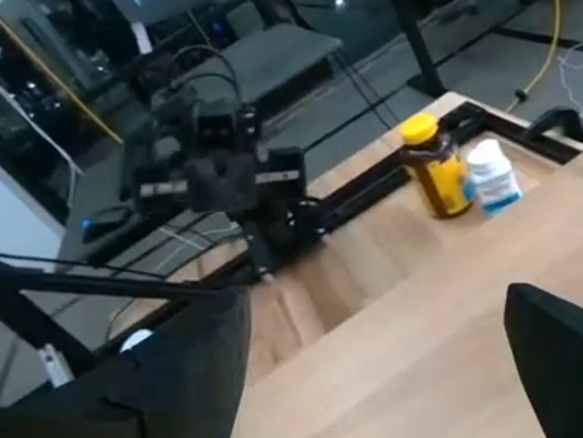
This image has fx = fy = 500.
Operator: What's the distance to the point at x=557, y=97 from the camera position?
Robot: about 2.2 m
Operator: Can you tell me which is farther away, the point at x=476, y=280 or the point at x=40, y=49?
Robot: the point at x=40, y=49
Operator: The point at x=353, y=109 — depth?
Robot: about 3.2 m
Operator: How far back from the lens is the point at x=326, y=154?
Robot: about 2.9 m
